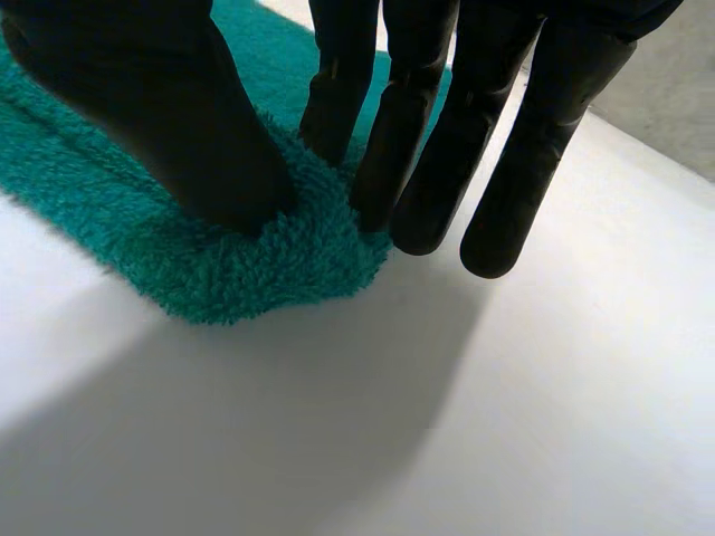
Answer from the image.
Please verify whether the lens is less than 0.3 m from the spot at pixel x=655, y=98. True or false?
False
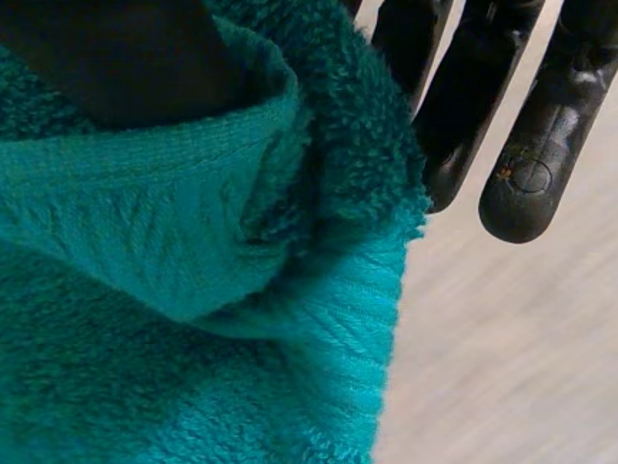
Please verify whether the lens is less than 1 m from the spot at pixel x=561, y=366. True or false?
True
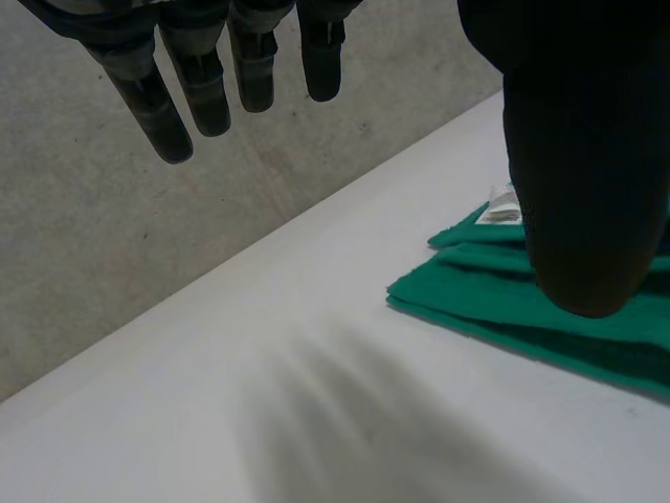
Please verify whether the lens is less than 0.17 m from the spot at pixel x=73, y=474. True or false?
False
